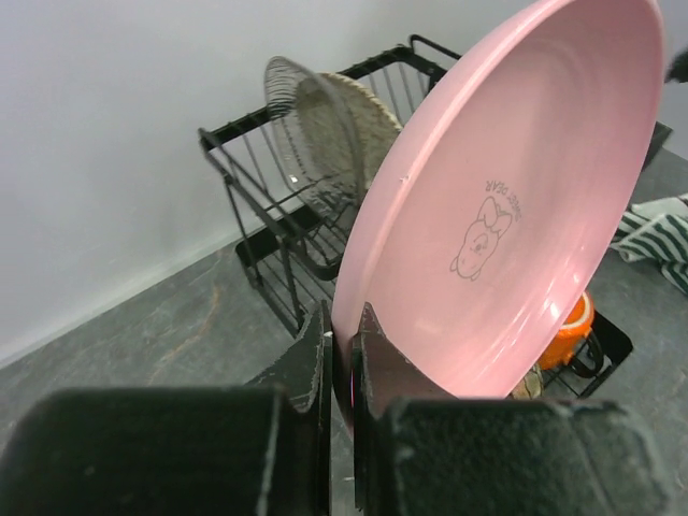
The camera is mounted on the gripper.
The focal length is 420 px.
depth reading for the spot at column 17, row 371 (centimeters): 53.8
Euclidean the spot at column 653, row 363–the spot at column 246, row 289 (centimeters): 53.1
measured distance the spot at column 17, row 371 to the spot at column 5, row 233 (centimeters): 19.3
